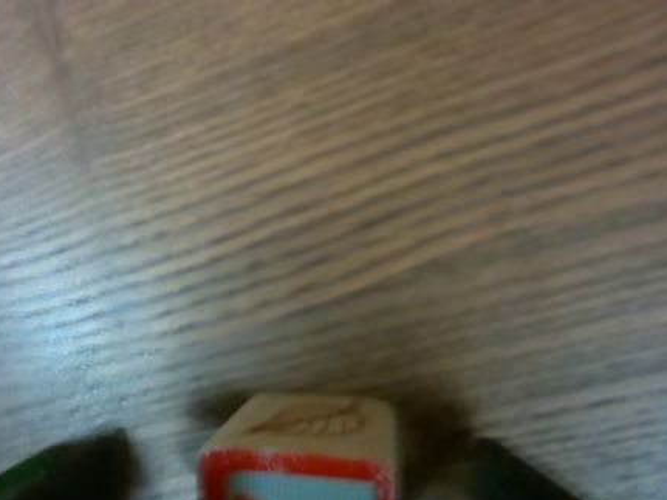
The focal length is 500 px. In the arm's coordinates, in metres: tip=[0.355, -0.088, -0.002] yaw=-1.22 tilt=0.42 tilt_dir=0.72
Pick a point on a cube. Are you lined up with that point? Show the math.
Cube: pixel (297, 458)
Going straight down, the gripper lands at: (297, 461)
Gap right in the picture ≈ 0.003 m
Gap up in the picture ≈ 0.008 m
Picture right, in the arm's axes = (cos(yaw), sin(yaw)) = (cos(-1.22), sin(-1.22)) = (0.344, -0.939)
Picture up, in the arm's axes = (-sin(yaw), cos(yaw)) = (0.939, 0.344)
Move = gap right × picture right + gap up × picture up = 0.003 × (0.344, -0.939) + 0.008 × (0.939, 0.344) = (0.009, 0.000) m
New position = tip + move = (0.355, -0.088) + (0.009, 0.000) = (0.364, -0.088) m
Distance to move = √(0.009² + 0.000²) = 0.009 m
Lined up (within 0.02 m)? 0.009 < 0.02, so yes
